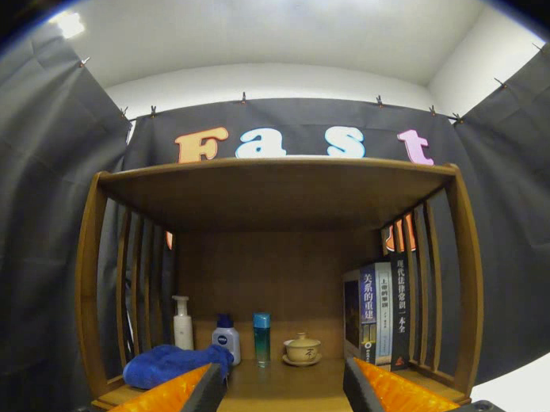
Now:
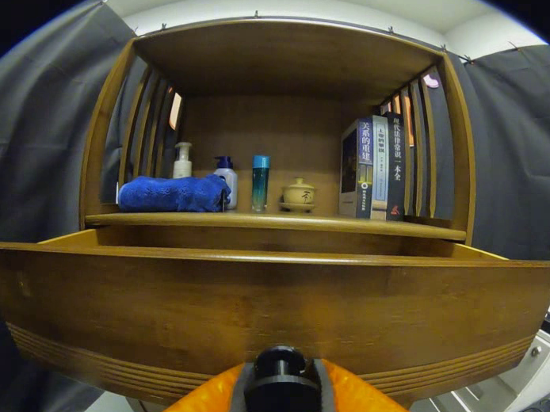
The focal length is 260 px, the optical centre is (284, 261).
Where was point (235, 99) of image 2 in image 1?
[229, 235]
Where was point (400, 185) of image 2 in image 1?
[405, 335]
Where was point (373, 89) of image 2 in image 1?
[374, 218]
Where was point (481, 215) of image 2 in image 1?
[490, 302]
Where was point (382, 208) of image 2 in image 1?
[386, 362]
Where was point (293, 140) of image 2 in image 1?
[293, 283]
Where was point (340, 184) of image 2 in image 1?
[344, 330]
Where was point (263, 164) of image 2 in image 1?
[264, 324]
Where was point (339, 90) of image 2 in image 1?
[337, 221]
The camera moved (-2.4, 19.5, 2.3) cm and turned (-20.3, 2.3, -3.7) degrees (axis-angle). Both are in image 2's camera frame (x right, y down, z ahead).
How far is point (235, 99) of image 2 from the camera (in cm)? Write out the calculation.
Same point in image 1: (229, 235)
Lens distortion: too large to triangulate
Depth: about 56.7 cm
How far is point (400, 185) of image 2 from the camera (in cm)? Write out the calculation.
Same point in image 1: (405, 335)
Lens distortion: too large to triangulate
Depth: about 47.8 cm
